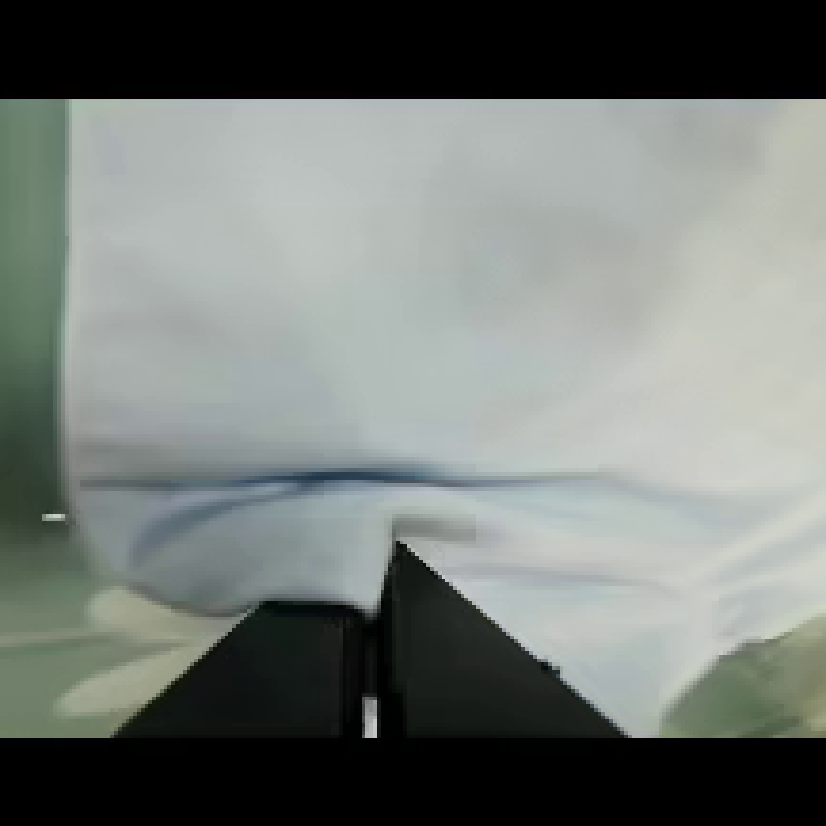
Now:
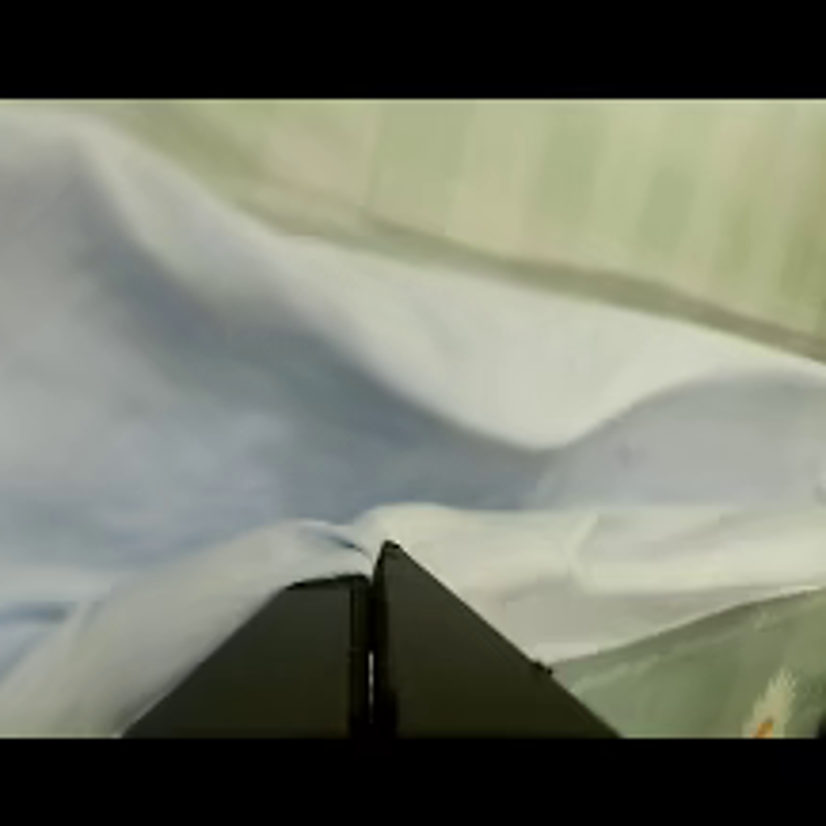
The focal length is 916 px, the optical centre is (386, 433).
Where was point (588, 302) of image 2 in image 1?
out of view
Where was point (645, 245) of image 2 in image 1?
out of view
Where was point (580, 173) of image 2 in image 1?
out of view
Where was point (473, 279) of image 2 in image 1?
out of view
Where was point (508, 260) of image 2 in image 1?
out of view
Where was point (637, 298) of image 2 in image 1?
out of view
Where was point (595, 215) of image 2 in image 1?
out of view
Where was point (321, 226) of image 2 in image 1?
out of view
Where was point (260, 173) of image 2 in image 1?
out of view
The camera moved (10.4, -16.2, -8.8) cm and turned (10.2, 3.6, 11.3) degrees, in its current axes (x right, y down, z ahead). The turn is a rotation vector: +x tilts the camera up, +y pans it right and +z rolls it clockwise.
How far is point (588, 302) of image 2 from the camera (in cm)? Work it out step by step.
Match in image 1: out of view, so can't triangulate
Depth: about 35.4 cm
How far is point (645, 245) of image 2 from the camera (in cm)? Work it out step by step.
Match in image 1: out of view, so can't triangulate
Depth: about 37.0 cm
